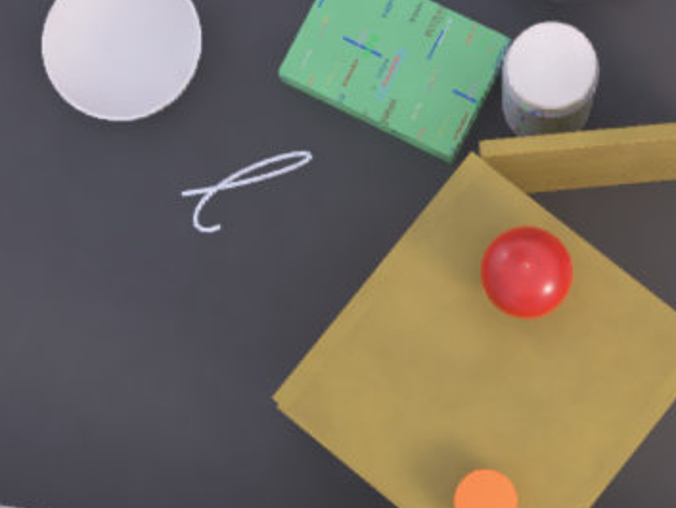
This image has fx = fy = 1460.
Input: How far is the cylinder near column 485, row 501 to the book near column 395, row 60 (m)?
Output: 0.48
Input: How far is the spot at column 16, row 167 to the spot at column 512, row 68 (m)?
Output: 0.53
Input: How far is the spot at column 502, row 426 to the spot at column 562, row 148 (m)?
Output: 0.24
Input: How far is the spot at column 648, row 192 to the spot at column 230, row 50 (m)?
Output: 0.45
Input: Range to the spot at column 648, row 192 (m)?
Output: 1.44
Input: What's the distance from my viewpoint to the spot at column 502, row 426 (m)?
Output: 1.22
